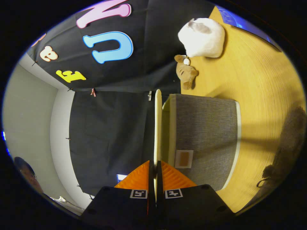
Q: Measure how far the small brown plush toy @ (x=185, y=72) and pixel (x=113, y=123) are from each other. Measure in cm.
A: 95.1 centimeters
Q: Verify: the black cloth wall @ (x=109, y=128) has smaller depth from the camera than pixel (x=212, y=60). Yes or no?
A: No
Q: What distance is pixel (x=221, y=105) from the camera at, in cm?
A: 18.5 centimeters
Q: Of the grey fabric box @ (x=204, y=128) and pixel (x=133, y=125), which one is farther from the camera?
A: Pixel (x=133, y=125)
